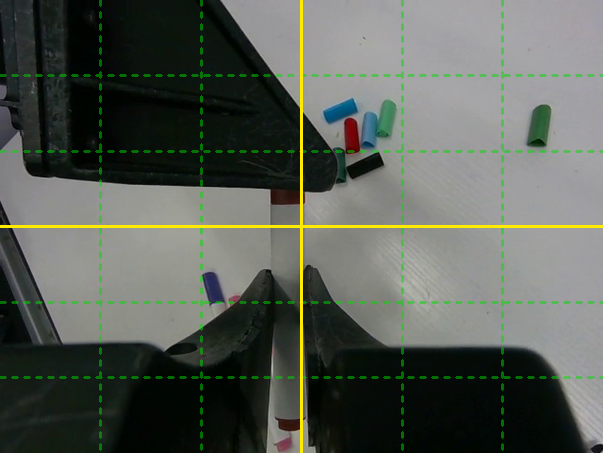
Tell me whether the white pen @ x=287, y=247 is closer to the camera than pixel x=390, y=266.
Yep.
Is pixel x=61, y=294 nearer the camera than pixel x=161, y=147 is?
Nope.
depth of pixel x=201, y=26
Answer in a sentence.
It's about 10.2 cm away.
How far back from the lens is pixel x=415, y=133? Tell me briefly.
Looks like 31.0 cm.
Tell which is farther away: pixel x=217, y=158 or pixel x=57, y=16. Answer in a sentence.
Pixel x=217, y=158 is deeper.
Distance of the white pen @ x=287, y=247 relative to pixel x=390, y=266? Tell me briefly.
approx 16.4 cm
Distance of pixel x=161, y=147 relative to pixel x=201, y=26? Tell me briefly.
Approximately 3.5 cm.
